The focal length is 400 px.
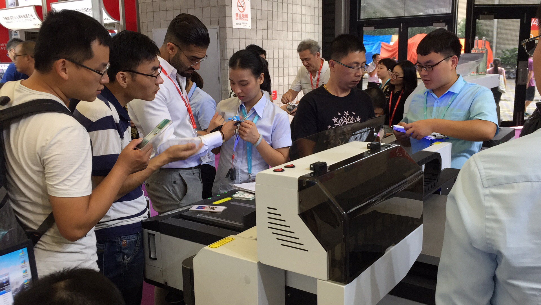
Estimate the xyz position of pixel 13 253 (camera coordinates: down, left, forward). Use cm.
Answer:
(28, 71, 111)

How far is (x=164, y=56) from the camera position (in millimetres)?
2262

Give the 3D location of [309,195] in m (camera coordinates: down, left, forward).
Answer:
(0.10, -0.09, 0.97)

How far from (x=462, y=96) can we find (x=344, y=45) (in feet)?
2.27

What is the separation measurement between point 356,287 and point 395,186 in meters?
0.34

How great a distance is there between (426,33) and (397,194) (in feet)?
26.4

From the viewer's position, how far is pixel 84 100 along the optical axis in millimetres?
1302

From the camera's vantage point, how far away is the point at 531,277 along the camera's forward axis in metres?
0.67

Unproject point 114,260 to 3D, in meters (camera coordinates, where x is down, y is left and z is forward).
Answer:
(0.40, 0.58, 1.51)

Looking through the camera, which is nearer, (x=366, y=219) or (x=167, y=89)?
(x=366, y=219)

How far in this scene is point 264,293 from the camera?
107cm

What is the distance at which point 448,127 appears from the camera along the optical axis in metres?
2.04

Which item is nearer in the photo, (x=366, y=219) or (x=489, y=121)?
(x=366, y=219)

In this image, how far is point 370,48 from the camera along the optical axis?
350 inches

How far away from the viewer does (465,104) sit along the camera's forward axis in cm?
215

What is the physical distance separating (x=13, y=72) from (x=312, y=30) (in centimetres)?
538

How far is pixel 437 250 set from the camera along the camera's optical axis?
124 centimetres

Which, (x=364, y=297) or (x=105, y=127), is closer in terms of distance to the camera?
(x=364, y=297)

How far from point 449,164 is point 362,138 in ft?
1.98

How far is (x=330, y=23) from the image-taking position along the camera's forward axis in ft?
27.7

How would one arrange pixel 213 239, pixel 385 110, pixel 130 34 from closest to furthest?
1. pixel 213 239
2. pixel 130 34
3. pixel 385 110

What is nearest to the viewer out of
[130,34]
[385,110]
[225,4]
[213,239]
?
[213,239]

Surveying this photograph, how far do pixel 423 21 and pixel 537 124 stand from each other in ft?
22.9
